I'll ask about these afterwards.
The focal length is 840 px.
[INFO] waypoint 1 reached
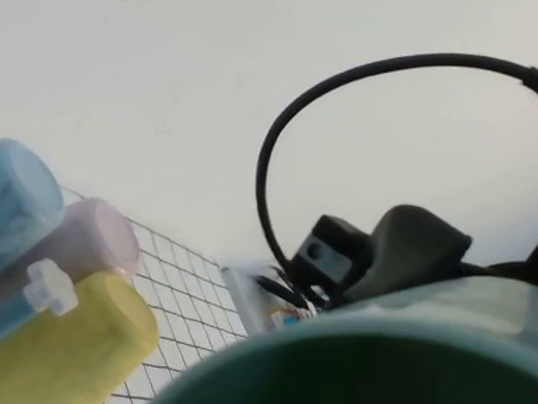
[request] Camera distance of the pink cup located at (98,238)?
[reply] 20.9 inches
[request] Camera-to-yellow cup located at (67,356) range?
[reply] 19.1 inches
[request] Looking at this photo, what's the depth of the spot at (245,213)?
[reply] 42.1 inches
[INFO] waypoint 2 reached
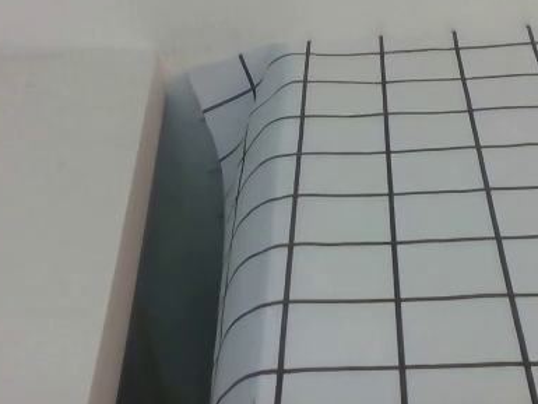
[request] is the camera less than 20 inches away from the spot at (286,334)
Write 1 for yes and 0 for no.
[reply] 1
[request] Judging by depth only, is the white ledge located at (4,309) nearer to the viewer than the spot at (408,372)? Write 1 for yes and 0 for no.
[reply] 0
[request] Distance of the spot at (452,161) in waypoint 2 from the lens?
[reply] 18.3 inches
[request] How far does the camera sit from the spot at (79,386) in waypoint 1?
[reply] 19.3 inches
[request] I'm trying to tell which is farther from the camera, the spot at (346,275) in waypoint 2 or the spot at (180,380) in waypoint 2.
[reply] the spot at (180,380) in waypoint 2
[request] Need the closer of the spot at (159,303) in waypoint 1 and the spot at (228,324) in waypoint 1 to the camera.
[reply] the spot at (159,303) in waypoint 1
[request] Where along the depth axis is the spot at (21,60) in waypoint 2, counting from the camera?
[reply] 24.9 inches
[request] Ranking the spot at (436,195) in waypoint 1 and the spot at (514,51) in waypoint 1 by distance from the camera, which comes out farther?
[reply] the spot at (436,195) in waypoint 1
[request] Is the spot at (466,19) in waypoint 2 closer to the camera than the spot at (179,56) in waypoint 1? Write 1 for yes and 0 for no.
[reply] 1
